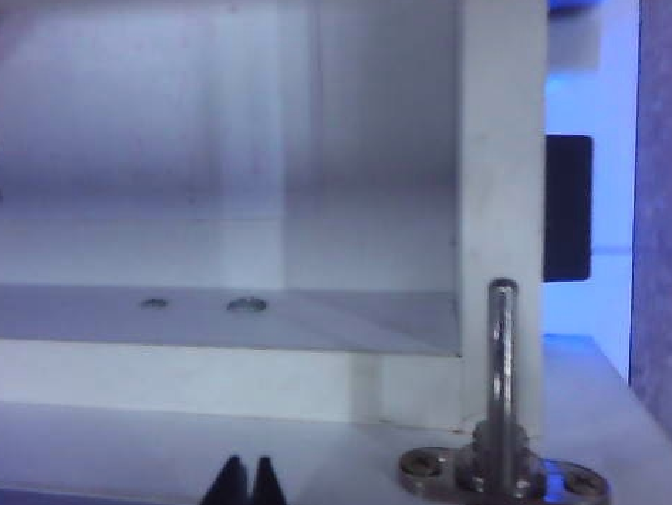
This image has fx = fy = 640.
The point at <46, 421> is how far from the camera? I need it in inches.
6.7 inches.

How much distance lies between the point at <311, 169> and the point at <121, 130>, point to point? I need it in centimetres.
6.1 centimetres.

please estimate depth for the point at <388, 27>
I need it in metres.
0.173 metres.

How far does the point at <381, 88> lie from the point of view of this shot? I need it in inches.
7.1 inches.

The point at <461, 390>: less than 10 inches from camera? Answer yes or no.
Yes.

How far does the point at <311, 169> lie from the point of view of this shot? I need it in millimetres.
191 millimetres.

